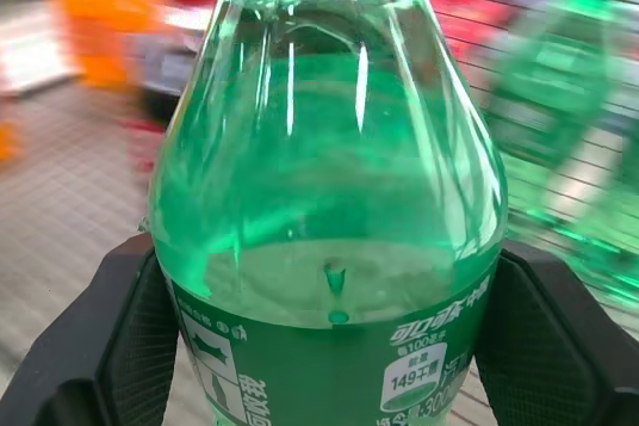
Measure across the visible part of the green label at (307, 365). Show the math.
Physical size ≈ 4.6 cm
Edge pixels: (196, 369), (470, 361)
Size in the image = √((470 − 196)² + (369 − 361)²) = 274 px
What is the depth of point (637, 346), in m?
0.061
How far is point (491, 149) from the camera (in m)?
0.070
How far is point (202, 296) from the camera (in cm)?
6.6
